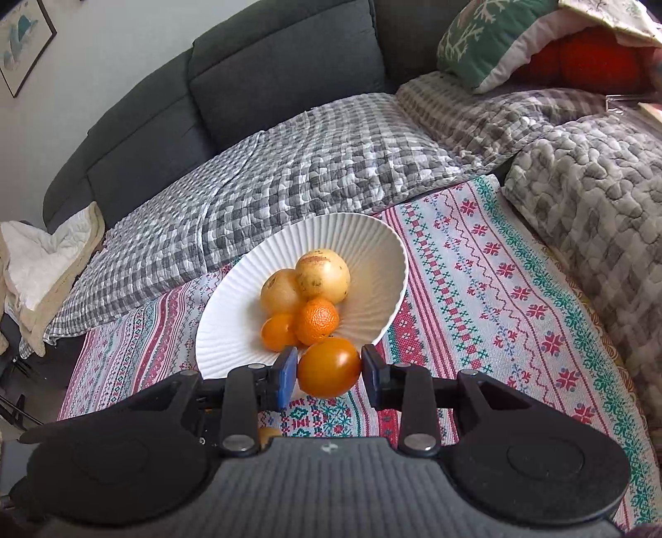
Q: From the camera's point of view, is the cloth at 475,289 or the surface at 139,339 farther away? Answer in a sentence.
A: The surface at 139,339, it's more distant.
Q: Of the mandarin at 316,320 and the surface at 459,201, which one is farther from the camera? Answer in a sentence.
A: The more distant is the surface at 459,201.
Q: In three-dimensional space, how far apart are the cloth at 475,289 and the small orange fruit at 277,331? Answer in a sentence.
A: They're about 17 cm apart.
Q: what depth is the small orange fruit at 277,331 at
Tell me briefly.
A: Roughly 25 cm.
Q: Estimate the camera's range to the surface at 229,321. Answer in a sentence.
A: The camera is 30 cm from the surface at 229,321.
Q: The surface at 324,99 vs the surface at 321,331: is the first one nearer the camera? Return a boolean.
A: false
